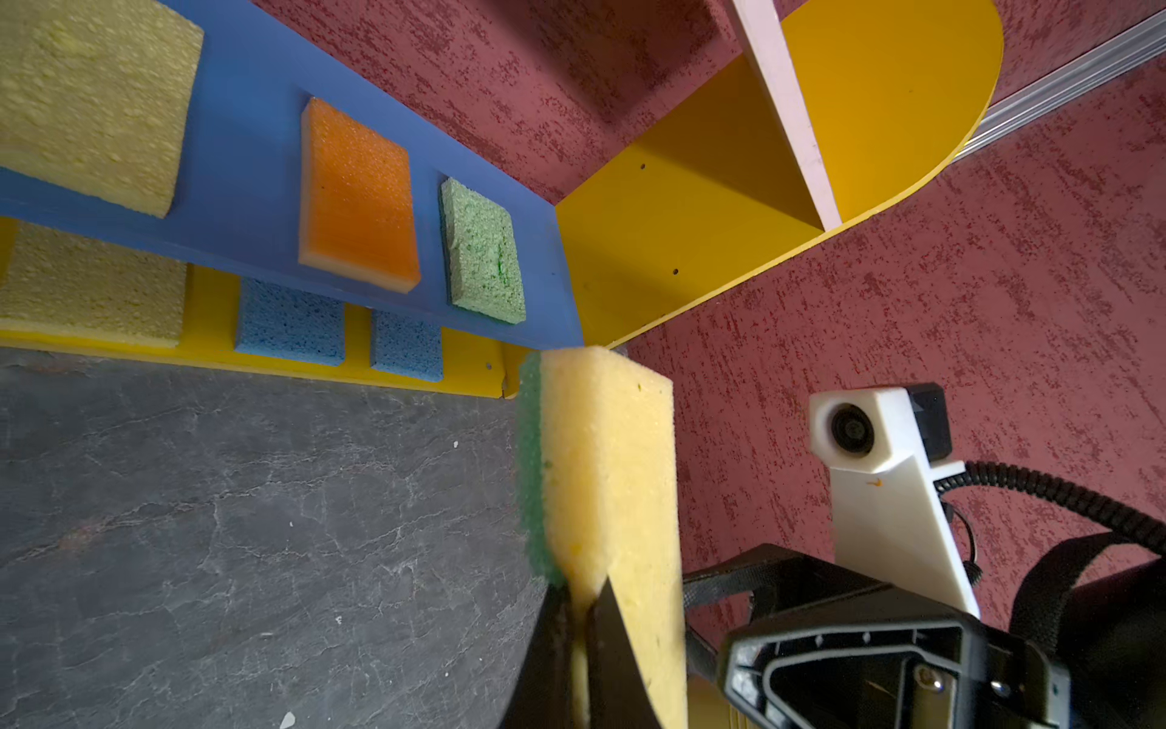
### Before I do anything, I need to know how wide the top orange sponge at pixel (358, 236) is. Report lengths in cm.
around 7.3 centimeters

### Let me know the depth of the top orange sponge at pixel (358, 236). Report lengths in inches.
around 10.4 inches

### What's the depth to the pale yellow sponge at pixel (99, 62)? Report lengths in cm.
around 19.2 centimeters

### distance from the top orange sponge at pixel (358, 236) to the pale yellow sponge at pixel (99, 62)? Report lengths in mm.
around 124 millimeters

